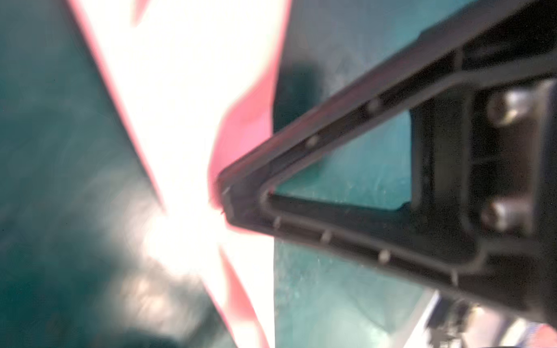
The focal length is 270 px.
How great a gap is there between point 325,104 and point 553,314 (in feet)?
0.22

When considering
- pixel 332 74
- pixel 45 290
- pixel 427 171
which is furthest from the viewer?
pixel 332 74

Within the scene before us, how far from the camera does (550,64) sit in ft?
0.20

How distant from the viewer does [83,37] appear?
58 millimetres

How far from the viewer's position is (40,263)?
56 mm

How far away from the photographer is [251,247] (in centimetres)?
10.2

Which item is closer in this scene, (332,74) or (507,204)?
(507,204)

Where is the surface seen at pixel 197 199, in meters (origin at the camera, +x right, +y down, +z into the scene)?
(-0.026, 0.008, 0.084)

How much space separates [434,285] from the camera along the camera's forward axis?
80 millimetres

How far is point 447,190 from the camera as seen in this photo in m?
0.08

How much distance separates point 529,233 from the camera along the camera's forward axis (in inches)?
2.65

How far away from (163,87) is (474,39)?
7.1 cm

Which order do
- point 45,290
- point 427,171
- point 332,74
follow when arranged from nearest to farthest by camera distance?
point 45,290
point 427,171
point 332,74

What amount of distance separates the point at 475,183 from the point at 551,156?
0.01 m

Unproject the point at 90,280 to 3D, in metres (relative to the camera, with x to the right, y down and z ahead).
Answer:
(-0.051, 0.027, 0.064)

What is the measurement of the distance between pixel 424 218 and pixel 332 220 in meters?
0.03

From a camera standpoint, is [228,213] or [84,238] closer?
[84,238]

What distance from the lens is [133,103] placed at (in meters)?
0.07

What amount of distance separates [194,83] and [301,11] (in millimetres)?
50

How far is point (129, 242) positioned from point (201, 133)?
0.120 ft

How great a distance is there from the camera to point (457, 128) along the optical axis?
74mm

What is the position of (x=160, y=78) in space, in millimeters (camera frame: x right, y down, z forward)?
(-32, -24, 70)
